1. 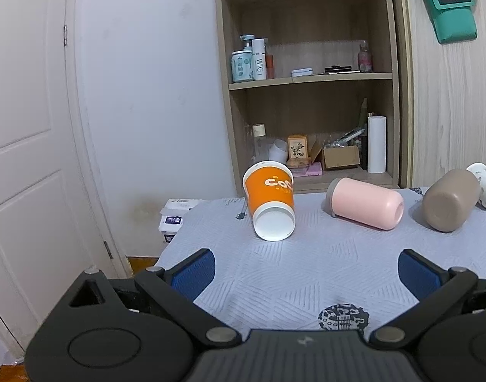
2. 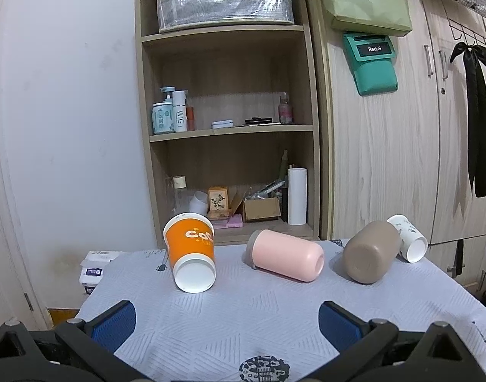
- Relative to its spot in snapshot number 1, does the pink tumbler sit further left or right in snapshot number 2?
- left
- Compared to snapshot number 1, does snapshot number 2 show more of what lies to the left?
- no
